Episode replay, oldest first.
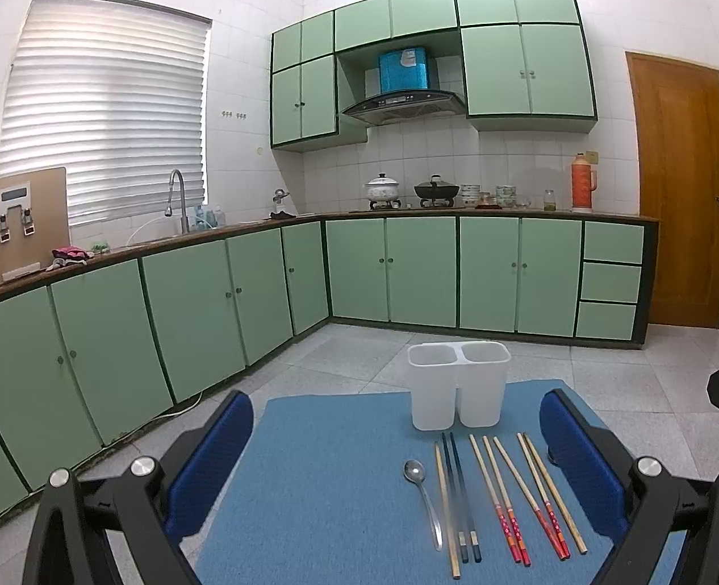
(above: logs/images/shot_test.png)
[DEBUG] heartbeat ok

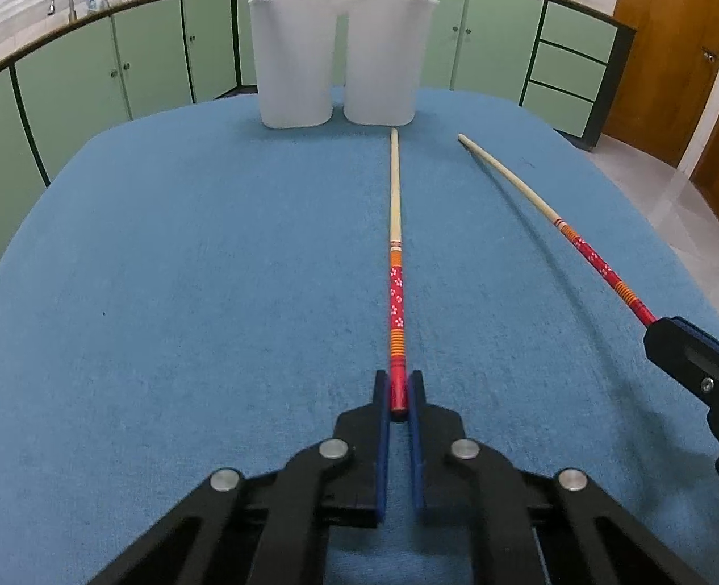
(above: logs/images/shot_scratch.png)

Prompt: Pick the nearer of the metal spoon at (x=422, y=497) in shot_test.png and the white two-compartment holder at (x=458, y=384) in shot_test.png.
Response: The metal spoon.

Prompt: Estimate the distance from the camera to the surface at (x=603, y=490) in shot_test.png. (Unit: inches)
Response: 2.4 in.

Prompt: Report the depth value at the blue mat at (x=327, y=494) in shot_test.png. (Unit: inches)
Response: 15.7 in.

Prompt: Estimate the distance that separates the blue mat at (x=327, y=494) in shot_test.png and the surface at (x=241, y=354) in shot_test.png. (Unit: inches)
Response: 58.6 in.

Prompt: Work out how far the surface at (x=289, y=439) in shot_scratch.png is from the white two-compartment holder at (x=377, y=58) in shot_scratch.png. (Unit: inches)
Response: 10.8 in.

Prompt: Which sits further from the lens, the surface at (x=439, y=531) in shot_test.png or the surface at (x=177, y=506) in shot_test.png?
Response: The surface at (x=439, y=531) in shot_test.png.

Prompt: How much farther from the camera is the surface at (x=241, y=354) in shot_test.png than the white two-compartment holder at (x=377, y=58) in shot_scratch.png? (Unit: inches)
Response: 60.2 in.

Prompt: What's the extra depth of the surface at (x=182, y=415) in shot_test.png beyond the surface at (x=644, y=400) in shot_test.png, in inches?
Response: 12.6 in.

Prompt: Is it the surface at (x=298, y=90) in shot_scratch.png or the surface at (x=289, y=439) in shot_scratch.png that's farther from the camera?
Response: The surface at (x=298, y=90) in shot_scratch.png.

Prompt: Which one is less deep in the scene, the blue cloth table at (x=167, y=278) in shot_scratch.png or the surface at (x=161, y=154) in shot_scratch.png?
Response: The blue cloth table at (x=167, y=278) in shot_scratch.png.

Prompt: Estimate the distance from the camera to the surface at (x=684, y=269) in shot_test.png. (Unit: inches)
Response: 66.5 in.

